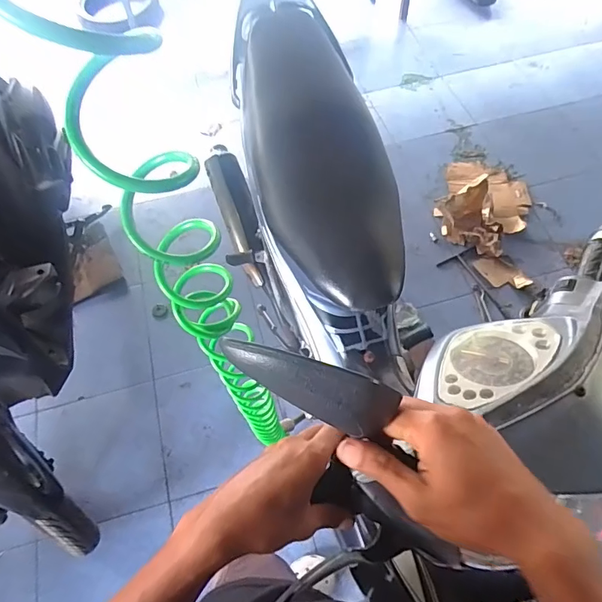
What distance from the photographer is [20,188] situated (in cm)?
128.8

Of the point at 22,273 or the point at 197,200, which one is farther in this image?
the point at 197,200

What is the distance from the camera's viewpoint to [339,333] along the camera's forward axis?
1068mm

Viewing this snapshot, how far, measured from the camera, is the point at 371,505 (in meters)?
0.38

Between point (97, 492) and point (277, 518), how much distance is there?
4.535 feet

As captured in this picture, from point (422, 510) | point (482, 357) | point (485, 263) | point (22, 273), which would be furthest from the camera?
point (485, 263)

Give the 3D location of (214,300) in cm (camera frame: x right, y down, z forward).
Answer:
(-7.8, -0.1, 40.0)

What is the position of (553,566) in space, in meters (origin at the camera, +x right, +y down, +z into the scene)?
(0.149, 0.156, 0.260)

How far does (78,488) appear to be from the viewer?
57.37 inches

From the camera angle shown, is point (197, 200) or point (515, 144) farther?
point (515, 144)

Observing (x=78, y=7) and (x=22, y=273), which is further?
(x=78, y=7)

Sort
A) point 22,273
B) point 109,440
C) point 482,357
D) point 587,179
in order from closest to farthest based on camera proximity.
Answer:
point 482,357 < point 22,273 < point 109,440 < point 587,179

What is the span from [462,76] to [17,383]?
243.3 centimetres

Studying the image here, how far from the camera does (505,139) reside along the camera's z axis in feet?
6.91

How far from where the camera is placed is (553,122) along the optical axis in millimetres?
2045

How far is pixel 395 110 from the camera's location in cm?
217.2

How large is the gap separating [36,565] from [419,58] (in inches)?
110.78

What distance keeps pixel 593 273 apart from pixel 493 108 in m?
1.94

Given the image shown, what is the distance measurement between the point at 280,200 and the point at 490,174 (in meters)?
1.42

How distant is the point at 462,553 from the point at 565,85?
2.66 meters

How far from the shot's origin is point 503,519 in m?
0.27

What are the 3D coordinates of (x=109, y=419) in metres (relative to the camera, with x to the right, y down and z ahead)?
(-0.691, 0.429, 1.603)

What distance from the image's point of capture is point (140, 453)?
155.9cm
